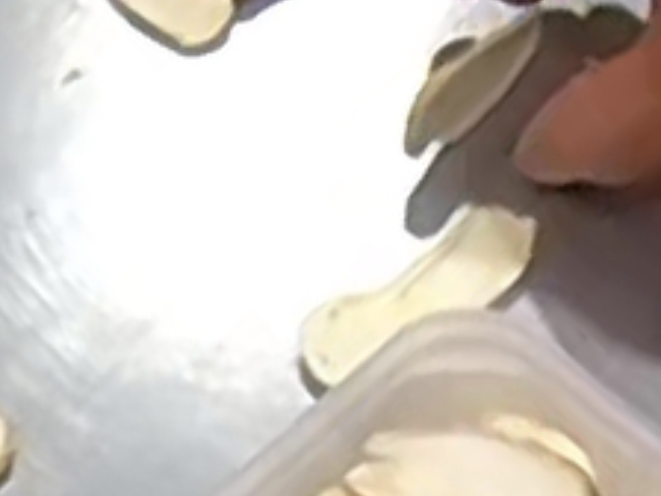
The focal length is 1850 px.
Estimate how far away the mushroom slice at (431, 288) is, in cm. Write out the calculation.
Opposite edges: (305, 377), (534, 220)
True size: about 5.5 cm
Apparent size = sqrt((534 - 305)^2 + (377 - 220)^2) = 278 px
Depth = focal length * true size / apparent size = 1850 * 5.5 / 278 = 36.6 cm
